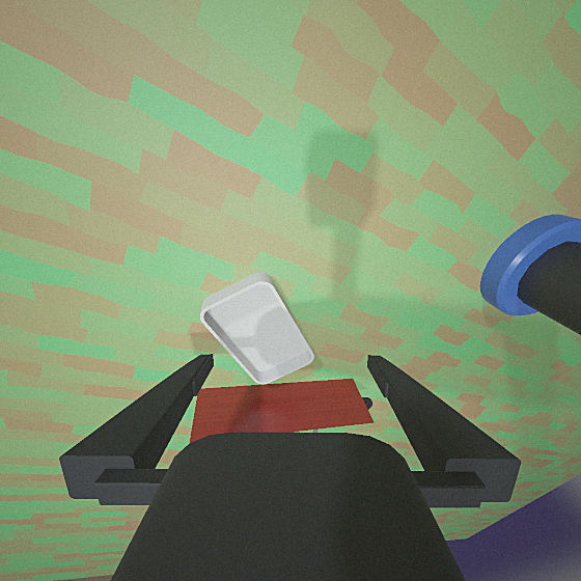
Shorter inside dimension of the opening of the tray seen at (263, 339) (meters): 0.053
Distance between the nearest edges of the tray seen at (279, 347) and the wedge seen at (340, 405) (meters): 0.019
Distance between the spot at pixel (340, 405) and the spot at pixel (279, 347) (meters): 0.083
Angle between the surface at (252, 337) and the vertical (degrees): 90
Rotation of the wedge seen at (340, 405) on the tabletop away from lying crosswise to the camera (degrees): 7
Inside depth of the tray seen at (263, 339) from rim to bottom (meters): 0.012
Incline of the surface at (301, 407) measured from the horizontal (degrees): 90
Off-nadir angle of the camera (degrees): 32
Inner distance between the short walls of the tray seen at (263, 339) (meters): 0.091
